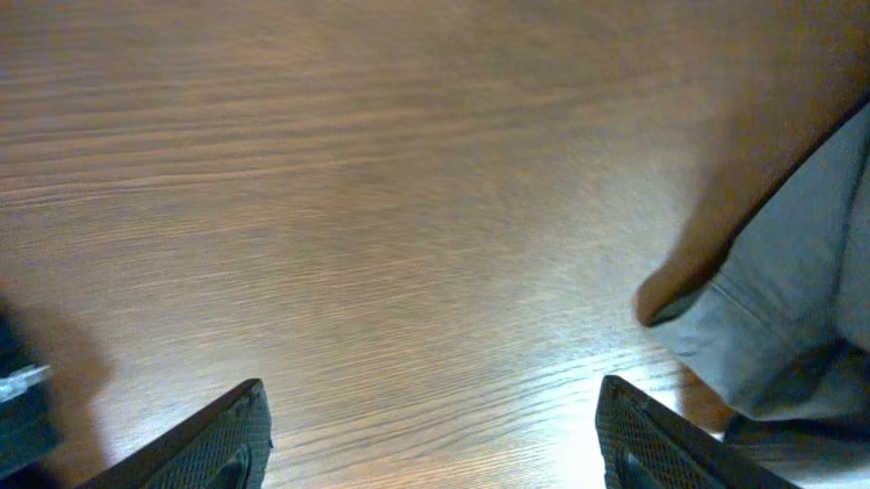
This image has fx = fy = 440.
Question: what sideways move puts the gripper in line with the grey cloth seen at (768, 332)?
Answer: Estimate: 21 centimeters to the right.

Question: What is the depth gap between the gripper fingertips and the grey cloth, along the approach direction only?
Answer: The grey cloth is 15 centimeters ahead.

